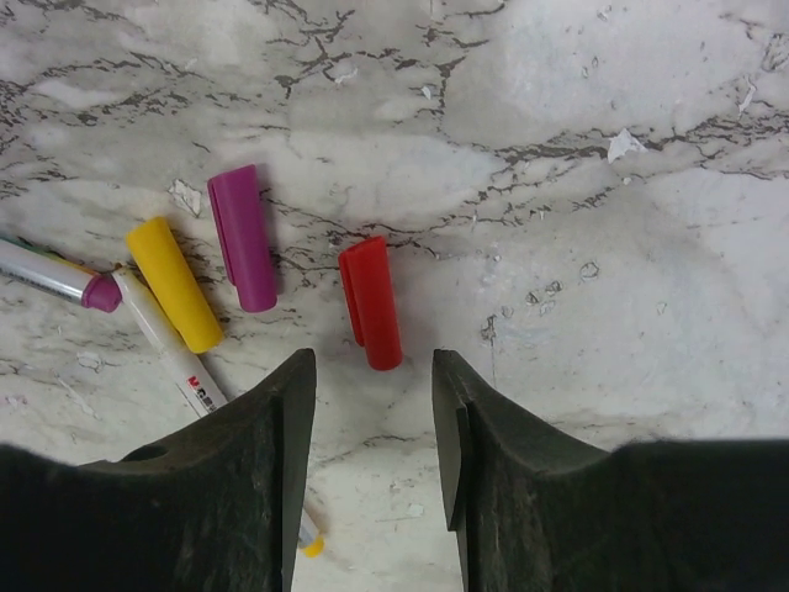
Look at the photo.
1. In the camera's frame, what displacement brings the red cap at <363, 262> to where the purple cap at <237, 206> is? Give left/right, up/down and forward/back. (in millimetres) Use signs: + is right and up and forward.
-33, 14, -7
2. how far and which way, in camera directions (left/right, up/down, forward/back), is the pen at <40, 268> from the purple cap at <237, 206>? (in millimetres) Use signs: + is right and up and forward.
-59, -16, 8
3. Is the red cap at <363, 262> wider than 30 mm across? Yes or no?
No.
